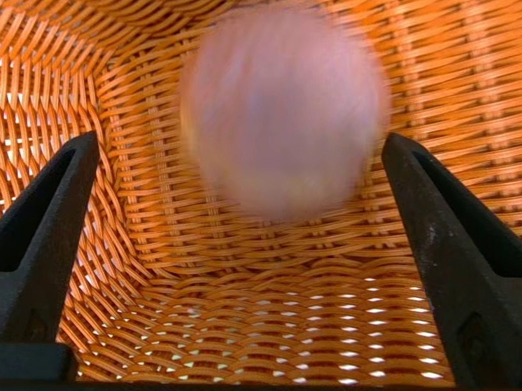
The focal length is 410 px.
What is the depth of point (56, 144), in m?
0.20
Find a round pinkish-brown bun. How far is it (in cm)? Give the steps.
Pixel: (282, 112)
Endpoints: (222, 197), (340, 23)
Span in the image = √((340 - 222)² + (197 - 23)²) = 210 px
True span ≈ 9.3 cm
Distance from the camera = focal length × true span / span in the image = 410 × 9.3 / 210 = 18.2 cm
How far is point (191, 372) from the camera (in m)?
0.16
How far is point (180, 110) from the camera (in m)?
0.20
